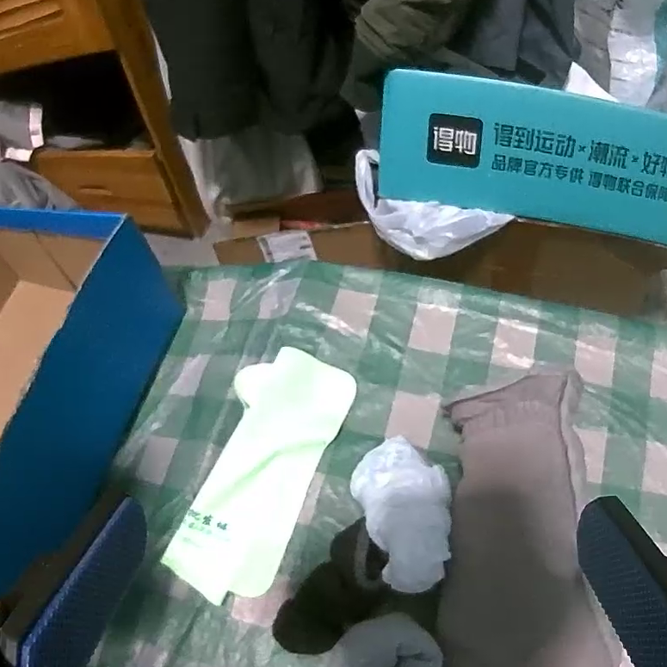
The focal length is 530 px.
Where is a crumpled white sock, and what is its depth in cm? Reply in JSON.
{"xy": [408, 510], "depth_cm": 26.4}
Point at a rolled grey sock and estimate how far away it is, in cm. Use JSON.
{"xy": [391, 661], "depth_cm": 23.1}
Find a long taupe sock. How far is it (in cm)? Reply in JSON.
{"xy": [520, 536], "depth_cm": 25.4}
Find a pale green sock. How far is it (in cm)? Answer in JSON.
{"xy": [262, 476], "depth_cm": 32.1}
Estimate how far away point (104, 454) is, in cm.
34.1
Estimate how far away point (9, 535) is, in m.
0.25
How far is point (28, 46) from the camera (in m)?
0.64
